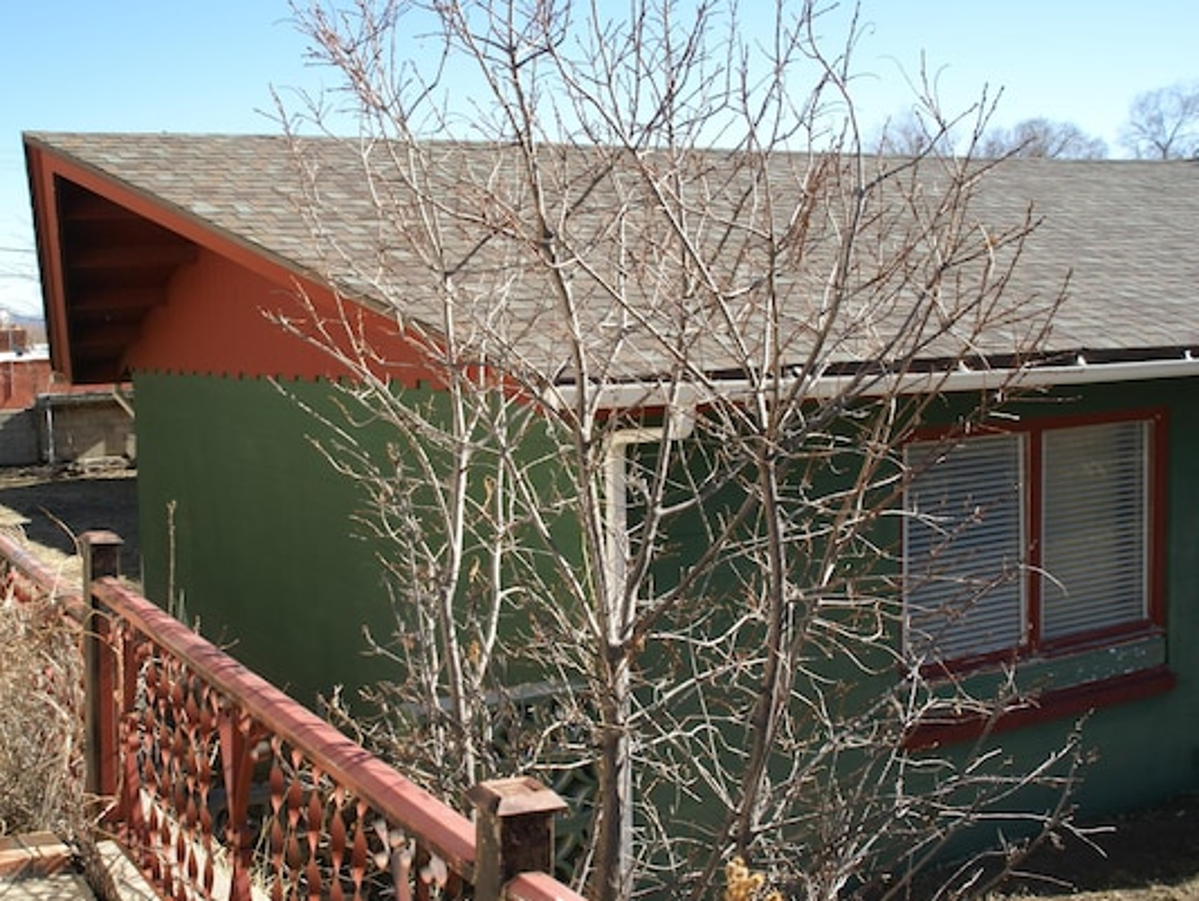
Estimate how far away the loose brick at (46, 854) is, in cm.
452.7
